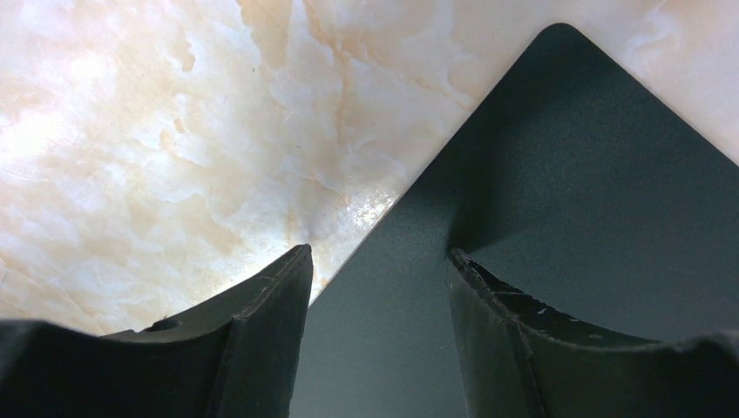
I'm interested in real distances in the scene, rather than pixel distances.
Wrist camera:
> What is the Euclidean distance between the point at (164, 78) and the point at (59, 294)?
0.15m
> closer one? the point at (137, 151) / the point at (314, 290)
the point at (137, 151)
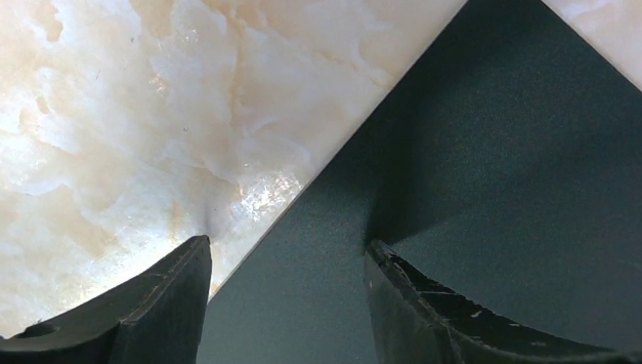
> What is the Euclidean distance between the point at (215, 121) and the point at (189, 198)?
0.03m
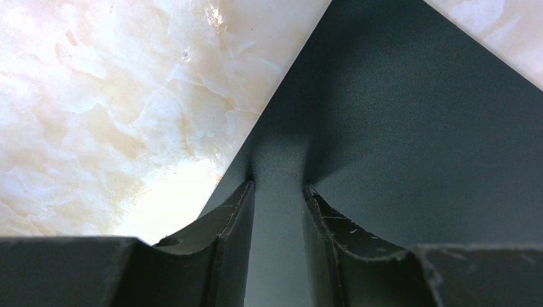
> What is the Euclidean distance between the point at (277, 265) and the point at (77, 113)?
0.15m
